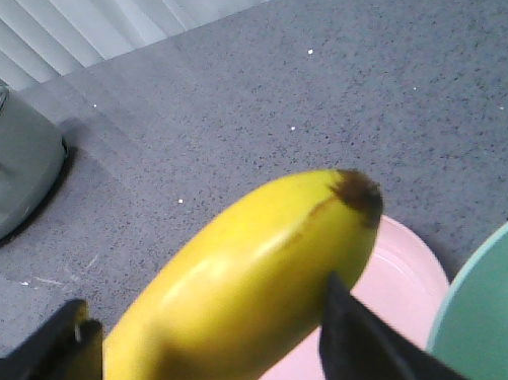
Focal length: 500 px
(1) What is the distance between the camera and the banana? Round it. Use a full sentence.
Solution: The depth at the banana is 5 inches.
